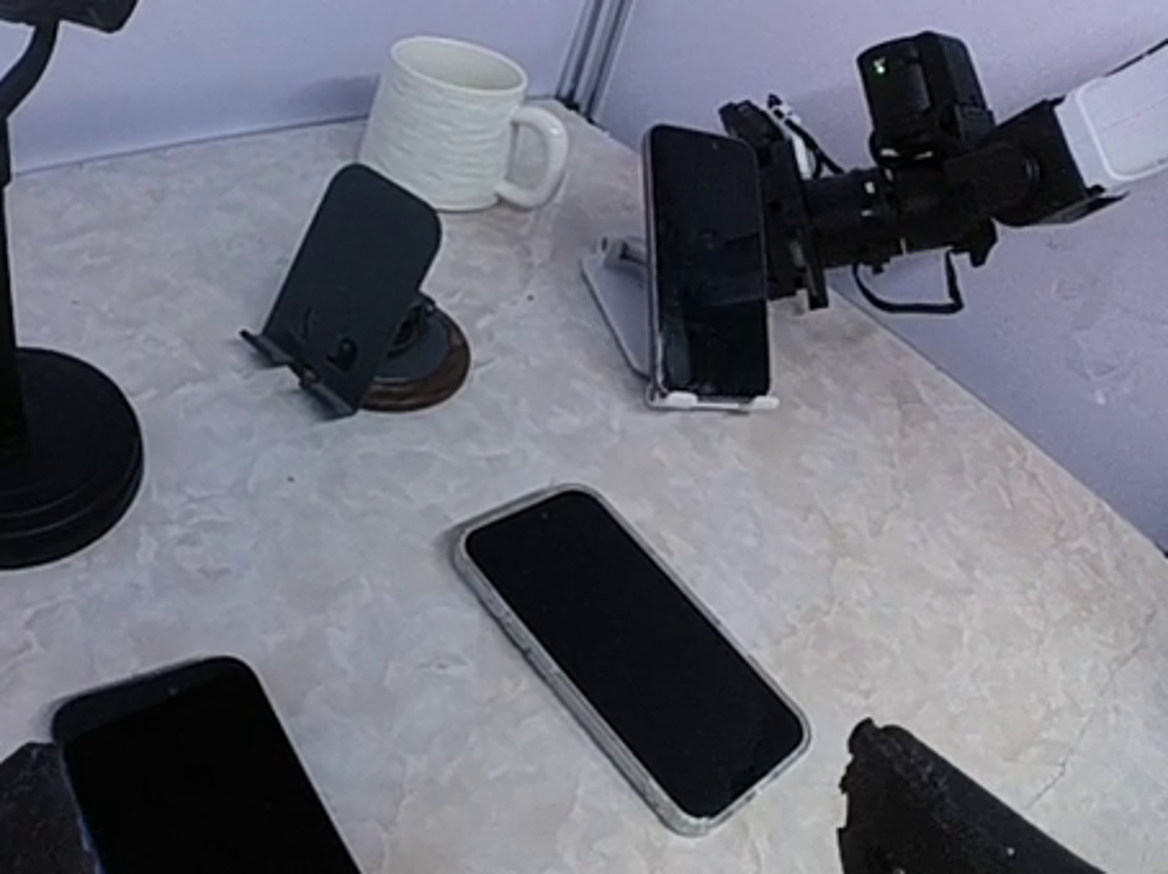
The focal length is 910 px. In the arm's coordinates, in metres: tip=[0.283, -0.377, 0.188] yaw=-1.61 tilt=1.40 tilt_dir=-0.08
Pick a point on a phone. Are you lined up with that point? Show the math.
Phone: at (685, 713)
Where the gripper would land if lowered straight down: below the image
Offset right in the image ≈ 0.124 m
Offset up in the image ≈ 0.121 m
Image right, in the arm's axes = (cos(yaw), sin(yaw)) = (cos(-1.61), sin(-1.61)) = (-0.039, -0.999)
Image up, in the arm's axes = (-sin(yaw), cos(yaw)) = (0.999, -0.039)
Move = offset right * image right + offset up * image up = 0.124 * (-0.039, -0.999) + 0.121 * (0.999, -0.039) = (0.116, -0.129) m
New position = tip + move = (0.283, -0.377) + (0.116, -0.129) = (0.399, -0.506) m
Length of the move = sqrt(0.116^2 + (-0.129)^2) = 0.173 m
Lined up (within 0.02 m)? 0.173 >= 0.02, so no
